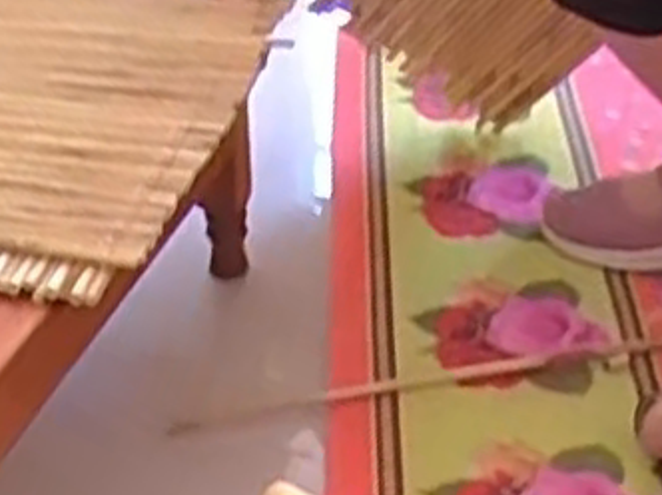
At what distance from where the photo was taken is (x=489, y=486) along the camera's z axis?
3.441 ft

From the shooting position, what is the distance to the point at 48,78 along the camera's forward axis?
108.1cm

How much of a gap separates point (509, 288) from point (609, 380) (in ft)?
0.499

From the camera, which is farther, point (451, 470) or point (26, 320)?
point (451, 470)

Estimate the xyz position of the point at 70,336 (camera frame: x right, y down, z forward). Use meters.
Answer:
(-0.179, 0.061, 0.879)

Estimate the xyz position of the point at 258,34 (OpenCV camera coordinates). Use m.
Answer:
(-0.066, -0.191, 1.169)

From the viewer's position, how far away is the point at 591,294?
49.06 inches

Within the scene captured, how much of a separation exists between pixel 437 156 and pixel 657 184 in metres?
0.267

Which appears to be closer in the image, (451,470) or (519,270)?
(451,470)

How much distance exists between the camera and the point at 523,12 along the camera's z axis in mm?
1353

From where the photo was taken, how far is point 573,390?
1.133m

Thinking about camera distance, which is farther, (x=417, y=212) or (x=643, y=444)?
(x=417, y=212)

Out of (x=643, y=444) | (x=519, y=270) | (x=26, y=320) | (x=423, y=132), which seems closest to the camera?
(x=26, y=320)

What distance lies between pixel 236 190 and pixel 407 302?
194 mm

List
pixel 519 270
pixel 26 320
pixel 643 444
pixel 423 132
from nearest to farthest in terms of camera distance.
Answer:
pixel 26 320, pixel 643 444, pixel 519 270, pixel 423 132

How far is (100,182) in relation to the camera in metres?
0.966

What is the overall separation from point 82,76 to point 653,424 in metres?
0.542

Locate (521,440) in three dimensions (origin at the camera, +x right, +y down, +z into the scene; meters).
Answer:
(0.155, 0.158, 1.082)

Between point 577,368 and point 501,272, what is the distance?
150 millimetres

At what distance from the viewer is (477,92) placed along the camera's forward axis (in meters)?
1.461

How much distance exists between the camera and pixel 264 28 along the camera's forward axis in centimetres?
119.3

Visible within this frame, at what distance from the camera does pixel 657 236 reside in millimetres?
1284

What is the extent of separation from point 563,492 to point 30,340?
0.441 metres
